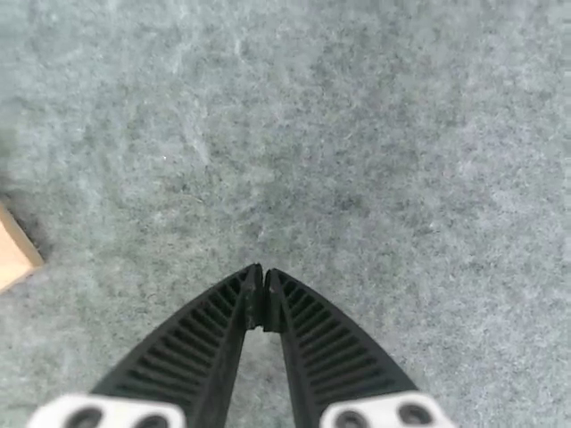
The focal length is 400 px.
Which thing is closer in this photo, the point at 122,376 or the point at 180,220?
the point at 122,376

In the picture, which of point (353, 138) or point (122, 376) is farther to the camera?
point (353, 138)

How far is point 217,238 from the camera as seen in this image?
16.0cm

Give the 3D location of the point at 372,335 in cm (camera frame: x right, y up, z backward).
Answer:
(3.7, -5.2, -16.8)

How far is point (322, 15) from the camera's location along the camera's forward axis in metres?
0.165

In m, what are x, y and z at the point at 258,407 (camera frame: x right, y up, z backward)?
(-0.009, -0.079, -0.162)

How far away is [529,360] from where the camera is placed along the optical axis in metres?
0.175

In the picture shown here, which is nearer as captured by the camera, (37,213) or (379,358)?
(379,358)

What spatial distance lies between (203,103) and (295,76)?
1.51 inches

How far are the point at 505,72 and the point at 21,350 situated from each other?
0.224 metres

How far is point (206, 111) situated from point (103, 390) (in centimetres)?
10.9

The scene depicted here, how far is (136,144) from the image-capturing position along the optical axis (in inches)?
6.18

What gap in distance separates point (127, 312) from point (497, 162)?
0.536ft

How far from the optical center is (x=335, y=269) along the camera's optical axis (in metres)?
0.166

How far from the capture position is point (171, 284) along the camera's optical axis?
6.23 inches

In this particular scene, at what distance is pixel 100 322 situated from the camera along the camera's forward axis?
6.12 inches

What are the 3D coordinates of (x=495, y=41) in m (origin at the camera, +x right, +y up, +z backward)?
(0.091, 0.071, -0.172)

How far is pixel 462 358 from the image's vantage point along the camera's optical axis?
0.562 ft

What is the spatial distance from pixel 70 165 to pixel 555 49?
207 millimetres

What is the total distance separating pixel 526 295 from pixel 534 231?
0.028 m

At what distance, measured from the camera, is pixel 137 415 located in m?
0.073
